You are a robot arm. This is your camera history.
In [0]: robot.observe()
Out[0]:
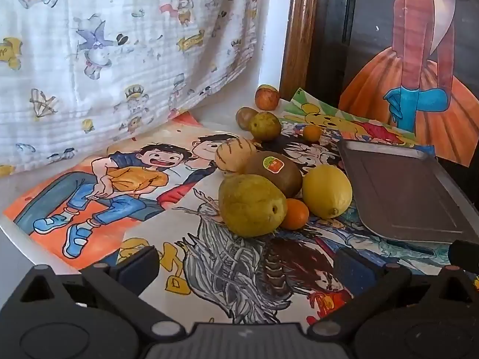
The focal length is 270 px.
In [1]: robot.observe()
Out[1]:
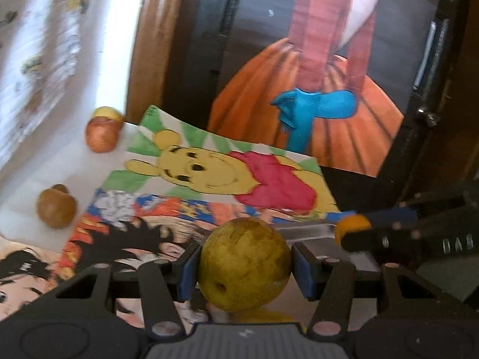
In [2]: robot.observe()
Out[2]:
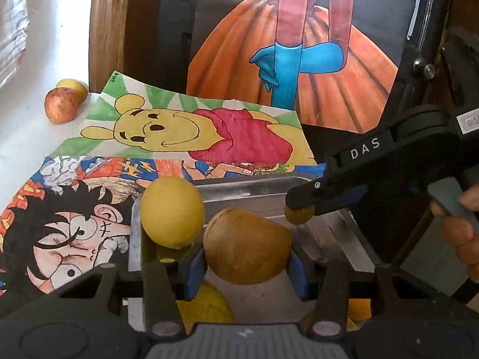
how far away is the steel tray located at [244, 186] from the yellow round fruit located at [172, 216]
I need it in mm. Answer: 102 mm.
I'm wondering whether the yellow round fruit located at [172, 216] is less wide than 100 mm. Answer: Yes.
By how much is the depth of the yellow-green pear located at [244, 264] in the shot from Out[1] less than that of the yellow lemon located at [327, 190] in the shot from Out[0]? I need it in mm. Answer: 141 mm.
